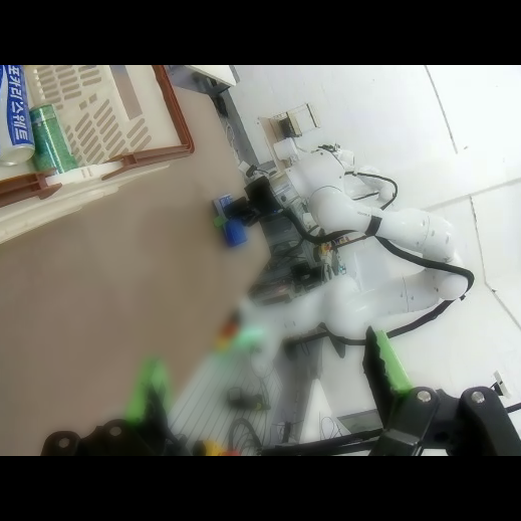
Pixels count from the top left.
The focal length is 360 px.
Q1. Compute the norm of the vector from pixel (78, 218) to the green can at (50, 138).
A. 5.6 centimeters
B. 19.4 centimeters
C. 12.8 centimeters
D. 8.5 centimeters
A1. C. 12.8 centimeters

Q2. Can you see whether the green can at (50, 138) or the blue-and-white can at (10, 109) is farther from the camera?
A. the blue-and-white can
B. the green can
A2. B. the green can

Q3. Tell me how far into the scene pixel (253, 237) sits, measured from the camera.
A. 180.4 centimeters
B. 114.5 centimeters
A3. B. 114.5 centimeters

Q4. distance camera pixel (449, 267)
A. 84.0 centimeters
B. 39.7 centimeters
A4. A. 84.0 centimeters

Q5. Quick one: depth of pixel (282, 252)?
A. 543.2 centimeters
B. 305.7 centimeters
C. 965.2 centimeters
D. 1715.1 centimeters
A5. B. 305.7 centimeters

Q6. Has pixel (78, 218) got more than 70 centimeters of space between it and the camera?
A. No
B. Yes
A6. A. No

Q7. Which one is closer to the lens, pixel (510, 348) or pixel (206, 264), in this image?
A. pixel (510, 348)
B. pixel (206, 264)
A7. B. pixel (206, 264)

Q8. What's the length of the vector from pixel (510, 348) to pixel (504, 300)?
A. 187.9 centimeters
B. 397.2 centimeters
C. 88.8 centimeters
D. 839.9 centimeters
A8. C. 88.8 centimeters

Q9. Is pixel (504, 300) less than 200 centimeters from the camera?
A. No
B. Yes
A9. A. No

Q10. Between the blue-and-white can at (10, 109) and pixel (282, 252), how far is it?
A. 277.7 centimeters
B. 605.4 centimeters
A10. A. 277.7 centimeters

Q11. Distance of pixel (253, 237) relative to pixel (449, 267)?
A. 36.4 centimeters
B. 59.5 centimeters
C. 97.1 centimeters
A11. B. 59.5 centimeters

